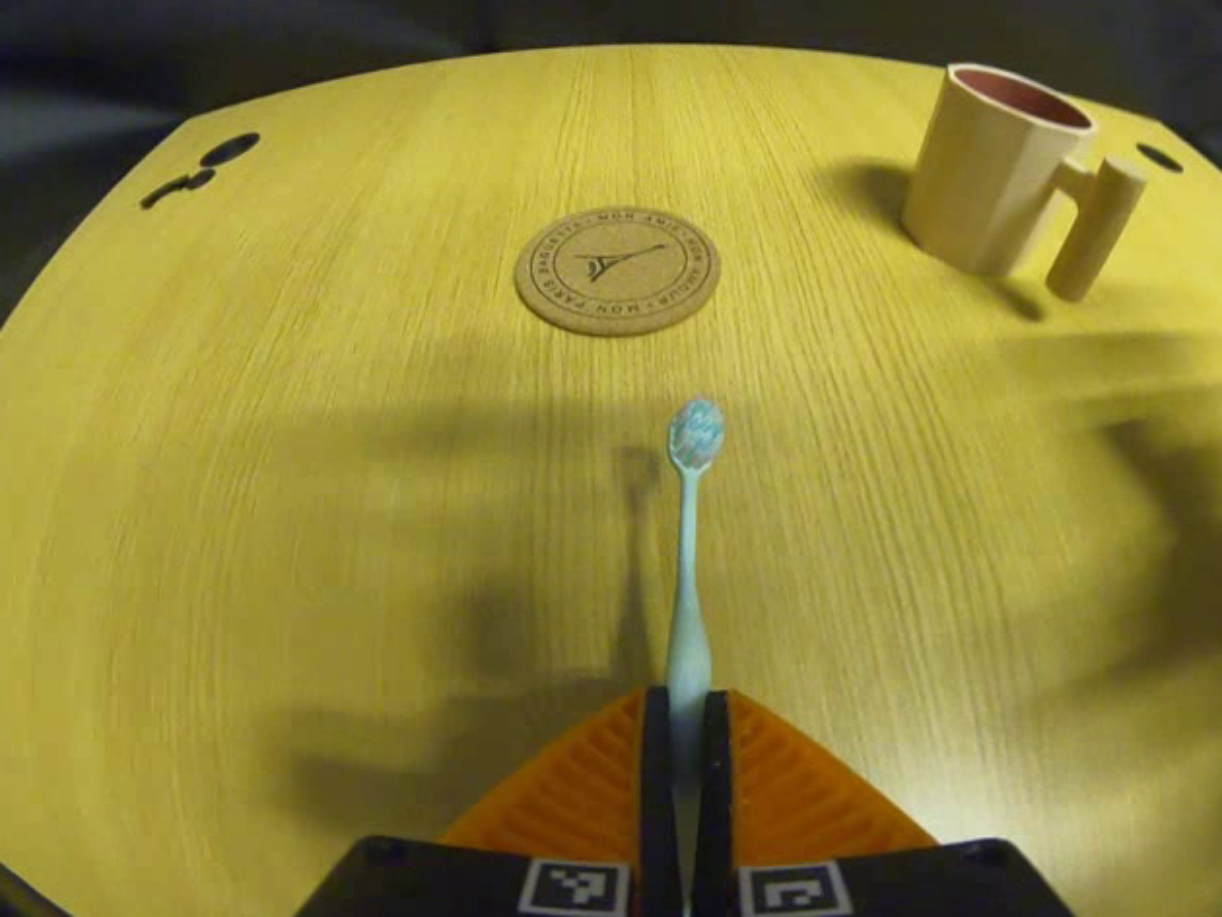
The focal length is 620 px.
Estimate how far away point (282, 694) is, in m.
0.146
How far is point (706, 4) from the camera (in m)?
0.400
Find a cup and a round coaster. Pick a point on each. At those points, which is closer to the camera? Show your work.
Cup: at (1001, 140), depth ≈ 21.3 cm
Round coaster: at (622, 267), depth ≈ 26.0 cm
Comparison: 21.3 < 26.0
Answer: cup
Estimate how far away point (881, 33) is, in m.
0.433
